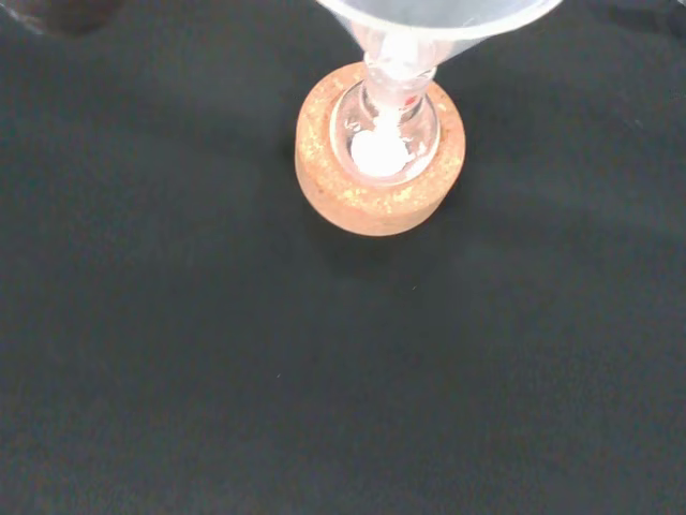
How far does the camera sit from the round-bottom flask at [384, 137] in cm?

around 28.6 centimetres

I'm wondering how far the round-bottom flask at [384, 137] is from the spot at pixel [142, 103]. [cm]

around 12.5 centimetres

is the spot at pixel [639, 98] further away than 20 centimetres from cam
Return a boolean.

true

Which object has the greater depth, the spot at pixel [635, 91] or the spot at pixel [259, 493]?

the spot at pixel [635, 91]

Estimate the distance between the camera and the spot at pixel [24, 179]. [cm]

around 30.7 centimetres

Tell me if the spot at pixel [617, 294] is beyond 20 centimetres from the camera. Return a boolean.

true

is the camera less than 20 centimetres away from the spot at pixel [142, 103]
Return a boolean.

false

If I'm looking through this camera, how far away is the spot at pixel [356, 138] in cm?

around 29.1 centimetres

